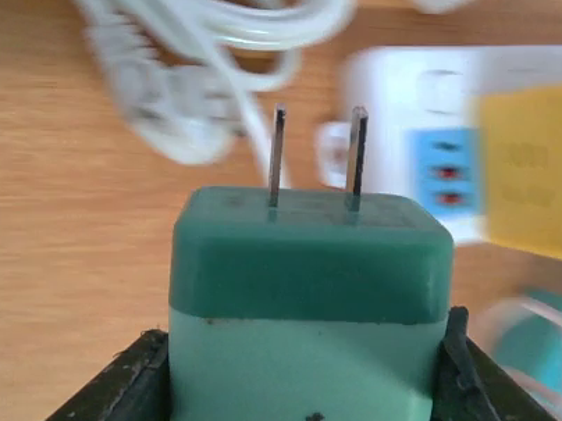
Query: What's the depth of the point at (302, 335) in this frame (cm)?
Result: 7.8 centimetres
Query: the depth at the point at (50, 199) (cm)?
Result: 19.2 centimetres
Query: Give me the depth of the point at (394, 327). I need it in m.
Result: 0.078 metres
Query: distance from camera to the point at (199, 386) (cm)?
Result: 8.0 centimetres
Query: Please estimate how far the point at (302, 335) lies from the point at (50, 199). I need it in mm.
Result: 143 millimetres
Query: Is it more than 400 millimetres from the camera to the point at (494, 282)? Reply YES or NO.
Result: NO
